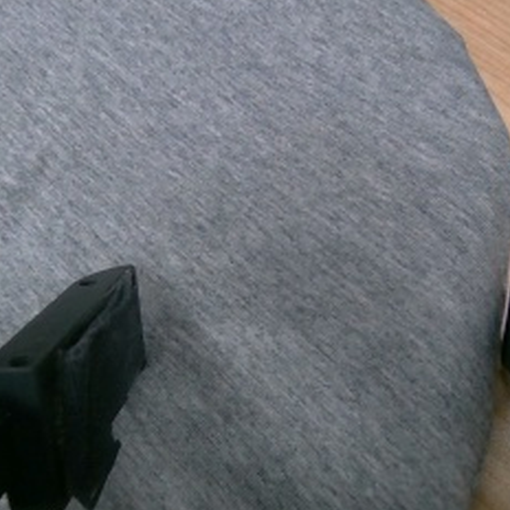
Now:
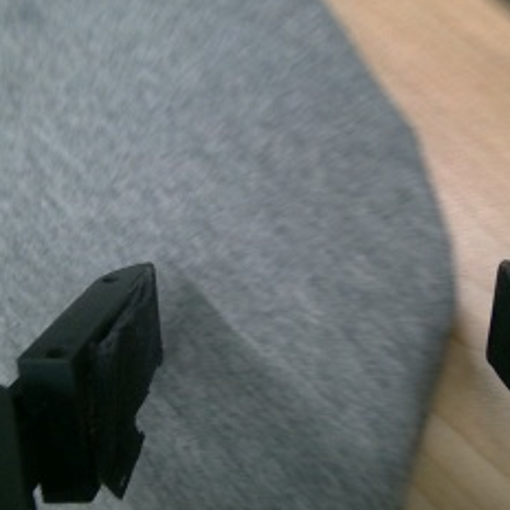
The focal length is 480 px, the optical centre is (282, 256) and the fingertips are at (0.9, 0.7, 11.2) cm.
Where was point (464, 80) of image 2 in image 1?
[506, 5]
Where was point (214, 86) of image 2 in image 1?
[267, 7]
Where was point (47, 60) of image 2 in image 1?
out of view
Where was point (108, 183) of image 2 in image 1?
[167, 94]
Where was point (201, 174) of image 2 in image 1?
[259, 82]
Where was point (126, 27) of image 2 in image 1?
out of view
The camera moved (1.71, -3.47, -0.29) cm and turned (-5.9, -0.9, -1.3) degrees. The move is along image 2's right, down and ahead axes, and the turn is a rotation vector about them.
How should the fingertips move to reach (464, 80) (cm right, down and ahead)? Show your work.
In image 1: (506, 5)
Lens distortion: small
Corrected for the turn = (506, 5) rotated by (5.9, 0.9, 1.3) degrees = (536, -58)
Shift in y = -58 − 80 = -138 px
Pixels from centre = -58 − 256 = -314 px
Depth = (focal length × move down − pixels from centre × move ahead) / shift = (480 × (-3.47) − (-314) × (-0.29)) / (-138) = (-1665.6 − 91.06) / (-138) = -1756.66 / (-138) = 12.7 cm
Right of the camera = (x − centre x) × depth / focal length = (464 − 282) × 12.7 / 480 = 4.8 cm
Down from the camera = (y − centre y) × depth / focal length = (80 − 256) × 12.7 / 480 = -4.7 cm
From the fingertips = (right, down, depth) − fingertips = (4.8, -4.7, 12.7) − (0.9, 0.7, 11.2) = (3.9, -5.4, 1.5) cm
Between the fingers? no
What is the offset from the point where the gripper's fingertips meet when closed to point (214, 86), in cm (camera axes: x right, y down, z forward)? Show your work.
In image 1: (267, 7)
Lens distortion: small
Corrected for the turn = (267, 7) rotated by (5.9, 0.9, 1.3) degrees = (280, -60)
Shift in y = -60 − 86 = -146 px
Pixels from centre = -60 − 256 = -316 px
Depth = (focal length × move down − pixels from centre × move ahead) / shift = (480 × (-3.47) − (-316) × (-0.29)) / (-146) = (-1665.6 − 91.64) / (-146) = -1757.24 / (-146) = 12.0 cm
Right of the camera = (x − centre x) × depth / focal length = (214 − 282) × 12.0 / 480 = -1.7 cm
Down from the camera = (y − centre y) × depth / focal length = (86 − 256) × 12.0 / 480 = -4.2 cm
From the fingertips = (right, down, depth) − fingertips = (-1.7, -4.2, 12.0) − (0.9, 0.7, 11.2) = (-2.6, -4.9, 0.8) cm
Between the fingers? no
